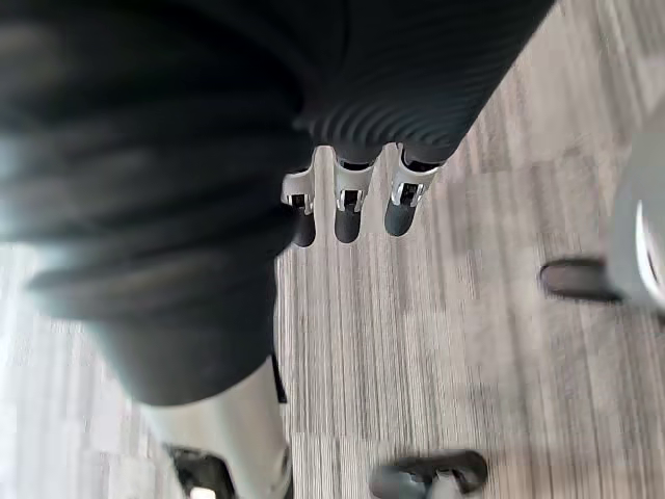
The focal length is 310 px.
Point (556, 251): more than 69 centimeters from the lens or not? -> No.
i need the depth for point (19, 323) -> 105.4 centimeters.
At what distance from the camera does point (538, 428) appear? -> 49.6 centimeters.
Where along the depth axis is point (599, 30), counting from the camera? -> 53.9 centimeters.
